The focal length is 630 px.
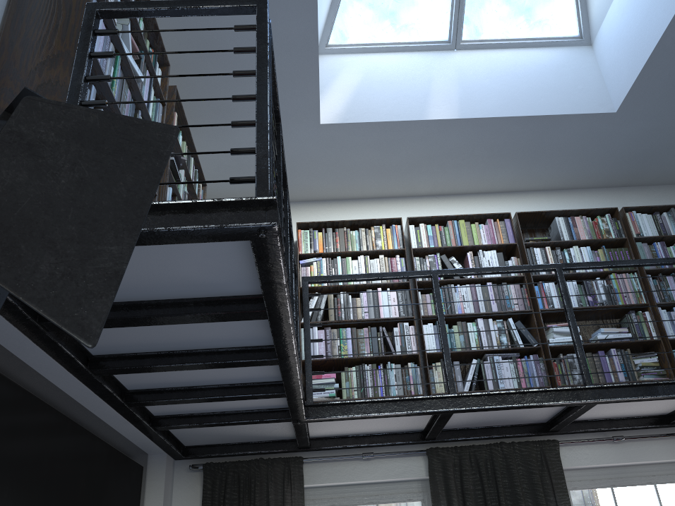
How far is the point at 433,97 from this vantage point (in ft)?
15.4

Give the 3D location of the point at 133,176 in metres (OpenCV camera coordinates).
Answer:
(-0.16, -0.06, 0.48)

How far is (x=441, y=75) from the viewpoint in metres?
4.79

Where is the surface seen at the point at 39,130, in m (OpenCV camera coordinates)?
(-0.22, -0.09, 0.46)

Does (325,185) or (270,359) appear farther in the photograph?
(325,185)

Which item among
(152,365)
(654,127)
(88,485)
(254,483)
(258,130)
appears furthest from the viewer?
(654,127)

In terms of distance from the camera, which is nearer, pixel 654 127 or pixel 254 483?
pixel 254 483

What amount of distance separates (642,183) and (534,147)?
1.30m

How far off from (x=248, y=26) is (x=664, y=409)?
12.9 feet

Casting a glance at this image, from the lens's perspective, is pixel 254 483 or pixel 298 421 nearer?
pixel 298 421

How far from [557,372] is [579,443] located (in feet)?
1.78

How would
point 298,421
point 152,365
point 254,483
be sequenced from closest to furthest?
1. point 152,365
2. point 298,421
3. point 254,483

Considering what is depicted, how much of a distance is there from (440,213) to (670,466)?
2.57 metres

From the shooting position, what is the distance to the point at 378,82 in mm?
4747

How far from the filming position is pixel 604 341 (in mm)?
4615

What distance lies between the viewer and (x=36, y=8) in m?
2.19

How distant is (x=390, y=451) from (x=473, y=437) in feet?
1.94

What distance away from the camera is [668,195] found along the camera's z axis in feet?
18.2

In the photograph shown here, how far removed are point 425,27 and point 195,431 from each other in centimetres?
341

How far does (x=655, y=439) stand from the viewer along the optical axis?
14.9 feet

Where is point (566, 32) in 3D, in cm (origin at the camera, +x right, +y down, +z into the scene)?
(184, -177, 493)

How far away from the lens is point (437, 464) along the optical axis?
437cm

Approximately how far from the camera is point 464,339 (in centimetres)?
462
